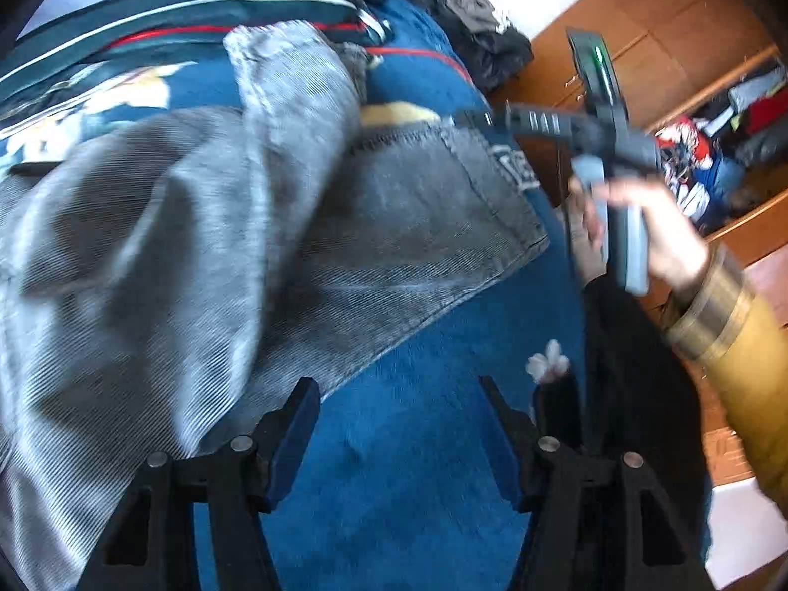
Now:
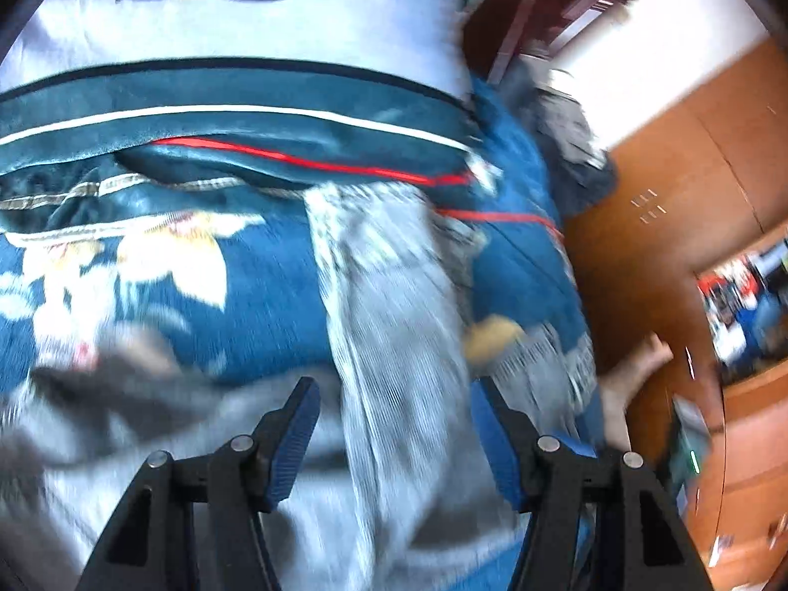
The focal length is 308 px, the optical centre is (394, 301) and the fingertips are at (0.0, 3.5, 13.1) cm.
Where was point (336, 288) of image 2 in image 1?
[247, 68]
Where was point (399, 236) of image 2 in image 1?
[294, 37]
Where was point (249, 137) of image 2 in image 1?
[181, 21]
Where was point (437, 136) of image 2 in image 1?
out of view
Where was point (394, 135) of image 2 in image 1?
[290, 1]
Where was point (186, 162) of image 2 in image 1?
[136, 47]
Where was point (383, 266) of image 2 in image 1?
[283, 52]
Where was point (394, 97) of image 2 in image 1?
out of view
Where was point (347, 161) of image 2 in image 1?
[255, 21]
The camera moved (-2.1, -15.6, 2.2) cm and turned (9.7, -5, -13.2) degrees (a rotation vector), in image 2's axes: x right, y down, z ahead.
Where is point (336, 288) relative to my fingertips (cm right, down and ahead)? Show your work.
Same point in image 1: (247, 68)
Lens distortion: too large to triangulate
Depth ≈ 18.0 cm
Right of the camera = (x - centre x) · depth / focal length = (336 - 394) · 18.0 / 308 = -3.4 cm
Down from the camera = (y - centre y) · depth / focal length = (288 - 301) · 18.0 / 308 = -0.8 cm
Offset = (right, down, depth) - fingertips = (-3.4, -0.8, 18.0) - (0.0, 3.5, 13.1) = (-3.4, -4.3, 4.9) cm
If I closed now, would that point be between the fingertips? no
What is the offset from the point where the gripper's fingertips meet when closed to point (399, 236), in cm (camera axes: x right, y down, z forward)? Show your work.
Same point in image 1: (294, 37)
Lens distortion: too large to triangulate
Depth ≈ 20.5 cm
Right of the camera = (x - centre x) · depth / focal length = (399 - 394) · 20.5 / 308 = 0.3 cm
Down from the camera = (y - centre y) · depth / focal length = (236 - 301) · 20.5 / 308 = -4.3 cm
Offset = (right, down, depth) - fingertips = (0.3, -4.3, 20.5) - (0.0, 3.5, 13.1) = (0.3, -7.8, 7.4) cm
If I closed now, would that point be between the fingertips? no
